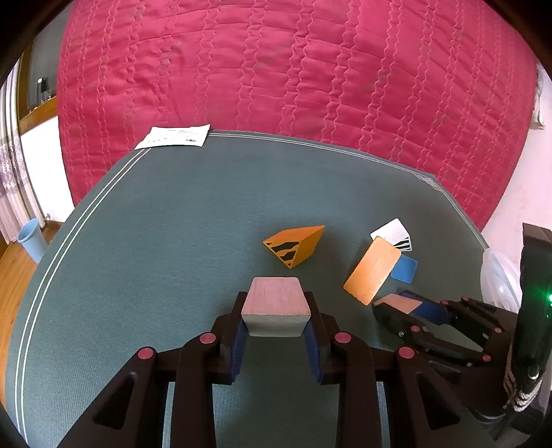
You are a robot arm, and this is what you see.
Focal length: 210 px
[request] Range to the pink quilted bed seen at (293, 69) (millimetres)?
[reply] Close to 343 millimetres.
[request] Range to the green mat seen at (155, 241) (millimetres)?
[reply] Close to 189 millimetres.
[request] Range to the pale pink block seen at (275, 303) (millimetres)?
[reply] Close to 103 millimetres.
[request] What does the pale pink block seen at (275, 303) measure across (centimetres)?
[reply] Approximately 3.2 centimetres.
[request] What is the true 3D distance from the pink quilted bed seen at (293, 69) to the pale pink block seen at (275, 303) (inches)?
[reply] About 18.4 inches.
